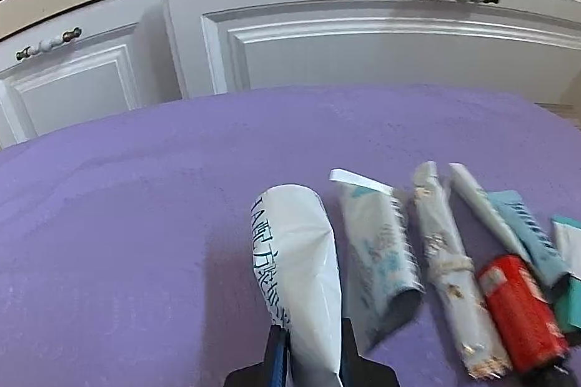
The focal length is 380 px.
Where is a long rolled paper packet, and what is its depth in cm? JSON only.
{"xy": [453, 284], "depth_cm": 15.7}
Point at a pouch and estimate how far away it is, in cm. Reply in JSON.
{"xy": [300, 272], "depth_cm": 12.6}
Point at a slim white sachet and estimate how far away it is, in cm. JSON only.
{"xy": [481, 210], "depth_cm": 18.4}
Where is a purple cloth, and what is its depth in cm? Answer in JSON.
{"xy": [53, 296], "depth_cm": 17.4}
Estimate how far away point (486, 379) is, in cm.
13.3
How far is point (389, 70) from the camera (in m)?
0.502
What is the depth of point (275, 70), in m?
0.487
